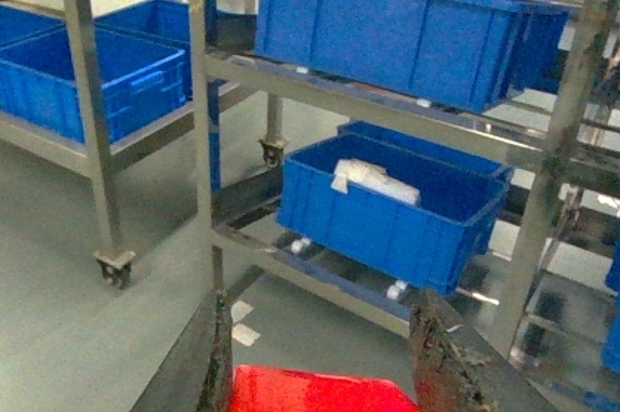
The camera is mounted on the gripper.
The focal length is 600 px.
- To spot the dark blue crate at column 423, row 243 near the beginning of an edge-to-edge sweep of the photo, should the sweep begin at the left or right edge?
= right
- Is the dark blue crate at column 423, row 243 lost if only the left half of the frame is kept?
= yes
